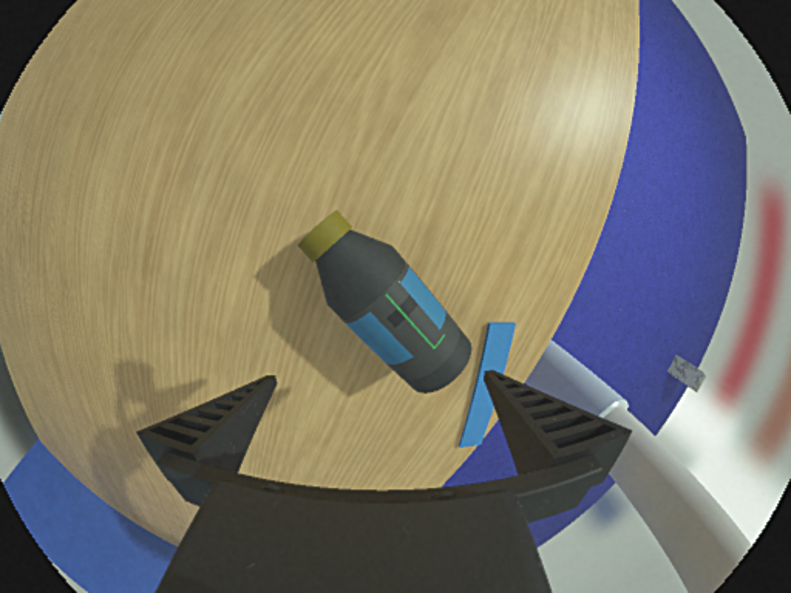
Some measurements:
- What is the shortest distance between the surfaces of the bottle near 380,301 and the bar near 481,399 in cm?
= 2.9
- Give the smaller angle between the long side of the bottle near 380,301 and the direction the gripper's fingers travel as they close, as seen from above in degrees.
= 53
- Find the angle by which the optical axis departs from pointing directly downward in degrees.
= 19
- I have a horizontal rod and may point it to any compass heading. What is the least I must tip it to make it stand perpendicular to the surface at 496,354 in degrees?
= 90
